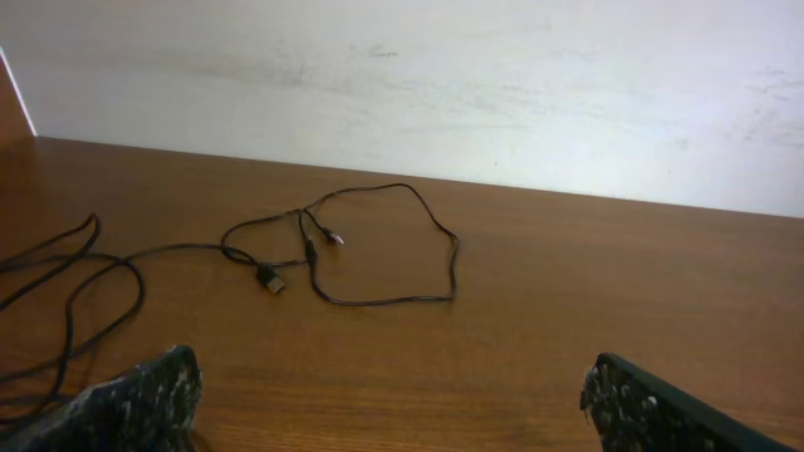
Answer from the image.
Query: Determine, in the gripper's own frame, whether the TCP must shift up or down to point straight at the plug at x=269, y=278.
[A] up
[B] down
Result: [B] down
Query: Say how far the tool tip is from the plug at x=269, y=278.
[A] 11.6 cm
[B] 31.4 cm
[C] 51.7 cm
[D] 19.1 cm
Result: [B] 31.4 cm
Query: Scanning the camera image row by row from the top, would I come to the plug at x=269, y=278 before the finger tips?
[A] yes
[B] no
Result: [A] yes
